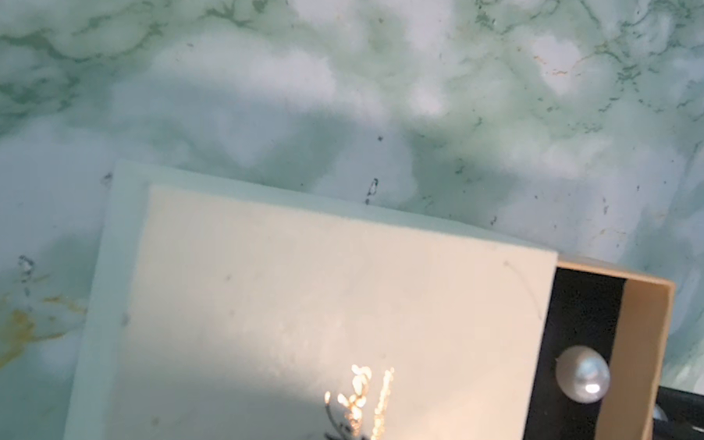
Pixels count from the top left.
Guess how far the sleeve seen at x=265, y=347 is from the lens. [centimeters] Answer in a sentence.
The range from the camera to the sleeve seen at x=265, y=347 is 8.6 cm.
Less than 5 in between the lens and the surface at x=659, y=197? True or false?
False
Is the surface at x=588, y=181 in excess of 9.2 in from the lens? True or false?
False
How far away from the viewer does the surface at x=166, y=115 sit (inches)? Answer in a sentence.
From the viewpoint of this photo, the surface at x=166, y=115 is 4.1 in away.
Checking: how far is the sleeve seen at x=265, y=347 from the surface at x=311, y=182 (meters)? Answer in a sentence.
The distance separating the sleeve seen at x=265, y=347 and the surface at x=311, y=182 is roughly 0.049 m.
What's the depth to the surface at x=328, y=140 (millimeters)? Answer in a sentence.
The surface at x=328, y=140 appears at a camera distance of 126 mm.
